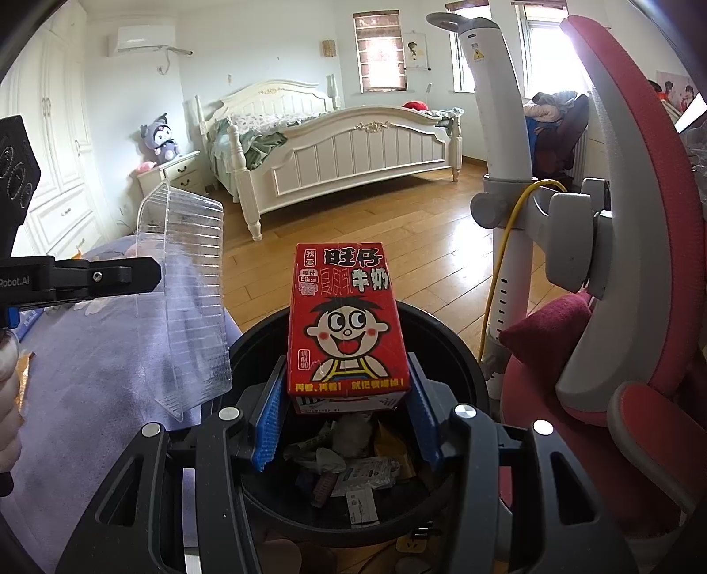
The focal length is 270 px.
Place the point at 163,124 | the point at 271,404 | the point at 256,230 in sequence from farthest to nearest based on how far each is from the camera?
the point at 163,124, the point at 256,230, the point at 271,404

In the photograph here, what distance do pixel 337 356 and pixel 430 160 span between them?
231.0 centimetres

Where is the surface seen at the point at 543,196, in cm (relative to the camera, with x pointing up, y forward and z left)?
(13.1, 27.4, -26.0)

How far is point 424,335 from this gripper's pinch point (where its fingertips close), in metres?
0.189

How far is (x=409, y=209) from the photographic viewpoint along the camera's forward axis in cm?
171.6

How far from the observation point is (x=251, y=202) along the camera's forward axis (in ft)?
4.629

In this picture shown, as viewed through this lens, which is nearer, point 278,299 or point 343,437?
point 343,437

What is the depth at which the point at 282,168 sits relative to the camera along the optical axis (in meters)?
1.440

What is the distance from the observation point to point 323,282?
128 mm

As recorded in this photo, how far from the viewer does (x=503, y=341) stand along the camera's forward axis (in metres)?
0.293

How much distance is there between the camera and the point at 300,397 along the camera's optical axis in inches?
3.82

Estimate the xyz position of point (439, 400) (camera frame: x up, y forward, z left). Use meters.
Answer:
(-0.036, 0.084, -0.032)

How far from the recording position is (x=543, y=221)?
22.5 centimetres

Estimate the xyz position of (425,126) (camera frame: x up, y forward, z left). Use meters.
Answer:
(1.322, 1.773, -0.617)

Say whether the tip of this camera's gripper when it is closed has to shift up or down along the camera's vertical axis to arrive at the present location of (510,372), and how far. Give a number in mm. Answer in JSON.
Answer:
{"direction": "down", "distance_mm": 67}

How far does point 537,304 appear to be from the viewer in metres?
0.894

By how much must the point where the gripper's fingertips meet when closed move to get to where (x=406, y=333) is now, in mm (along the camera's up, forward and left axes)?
(-8, 186, -70)

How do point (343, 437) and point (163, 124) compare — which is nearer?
point (343, 437)

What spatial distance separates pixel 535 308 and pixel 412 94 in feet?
11.341

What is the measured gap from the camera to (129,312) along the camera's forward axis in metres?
0.168

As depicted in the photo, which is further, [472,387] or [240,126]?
[240,126]

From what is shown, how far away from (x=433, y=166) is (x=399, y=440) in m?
2.218

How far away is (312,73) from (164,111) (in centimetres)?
200.3

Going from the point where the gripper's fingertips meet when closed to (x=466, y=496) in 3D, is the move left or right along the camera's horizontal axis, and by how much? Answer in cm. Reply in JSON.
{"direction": "right", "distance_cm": 2.5}

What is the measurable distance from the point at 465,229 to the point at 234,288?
1.281 meters

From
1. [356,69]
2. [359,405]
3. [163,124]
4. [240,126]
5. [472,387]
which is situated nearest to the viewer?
[359,405]

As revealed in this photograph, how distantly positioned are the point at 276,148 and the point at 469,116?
2.587 m
